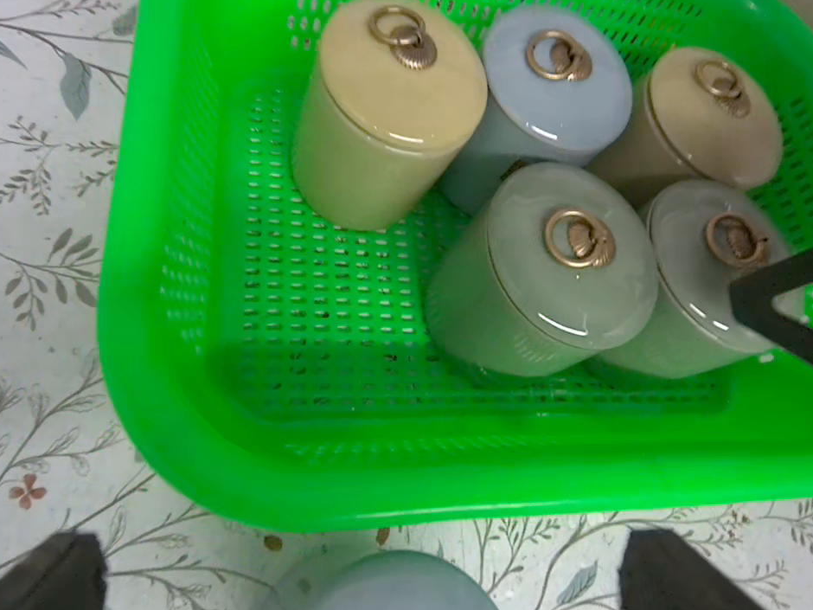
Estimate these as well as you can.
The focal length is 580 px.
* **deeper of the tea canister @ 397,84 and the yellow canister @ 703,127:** yellow canister
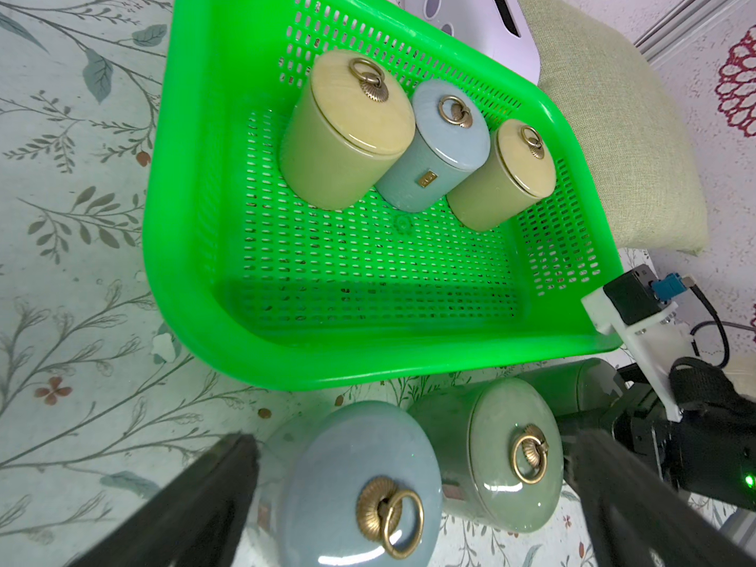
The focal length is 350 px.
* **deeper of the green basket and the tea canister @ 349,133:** green basket
